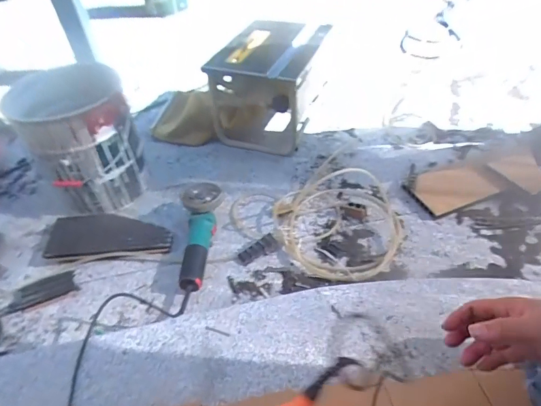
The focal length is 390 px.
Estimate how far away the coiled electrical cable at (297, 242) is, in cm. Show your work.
Endpoints: (289, 256), (390, 203)
Physical span ~ 30.3 cm
Span in pixels = sqrt((390 - 289)**2 + (256 - 203)**2) = 114 px
Distance = focal length * physical span / span in pixels = 390 * 30.3 / 114 = 103.7 cm
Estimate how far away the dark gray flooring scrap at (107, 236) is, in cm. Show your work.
Endpoints: (46, 243), (172, 233)
Physical span ~ 33.6 cm
Span in pixels = sqrt((172 - 46)**2 + (243 - 233)**2) = 126 px
Distance = focal length * physical span / span in pixels = 390 * 33.6 / 126 = 104.0 cm
